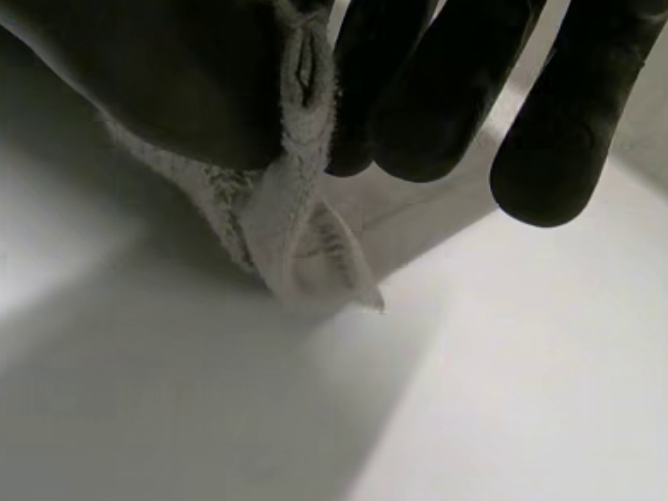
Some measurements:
**Question:** Compute the depth difference, the spot at pixel x=641, y=175 minus the spot at pixel x=559, y=344.
**Answer:** 12.3 inches.

**Question:** Nearer to camera: the spot at pixel x=453, y=377, or the spot at pixel x=641, y=303?
**Answer:** The spot at pixel x=453, y=377.

**Question:** Could you estimate how far the spot at pixel x=523, y=359 is from the camera?
**Answer:** 11.5 inches.

**Question:** Estimate the distance between the camera and the spot at pixel x=586, y=377.
**Answer:** 12.0 inches.

**Question:** How far apart, point to point, are the spot at pixel x=641, y=175 and the spot at pixel x=523, y=359?
**Answer:** 16.2 inches.

**Question:** Is the gap between the camera and the spot at pixel x=450, y=318 smaller than 20 inches?
**Answer:** Yes.

**Question:** What's the distance between the spot at pixel x=450, y=318 and the spot at pixel x=559, y=344?
**Answer:** 2.5 inches.

